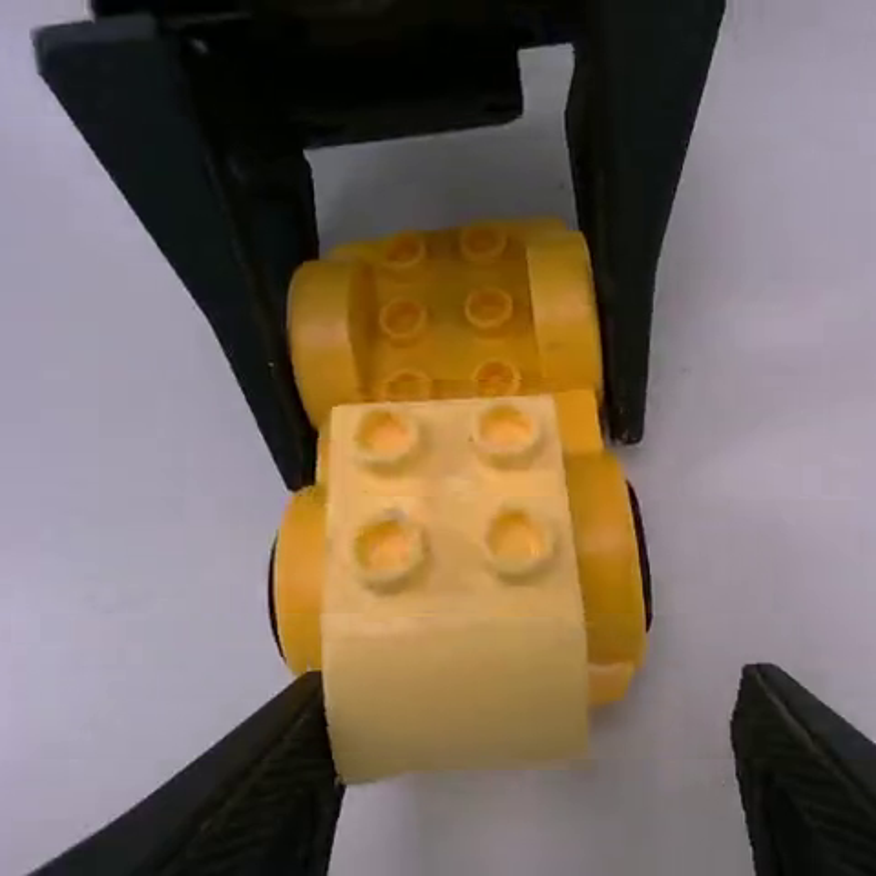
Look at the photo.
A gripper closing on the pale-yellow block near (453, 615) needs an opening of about 1.3 inches.
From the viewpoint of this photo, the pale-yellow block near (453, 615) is 3.6 inches away.
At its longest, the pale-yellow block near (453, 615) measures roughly 2.0 inches.
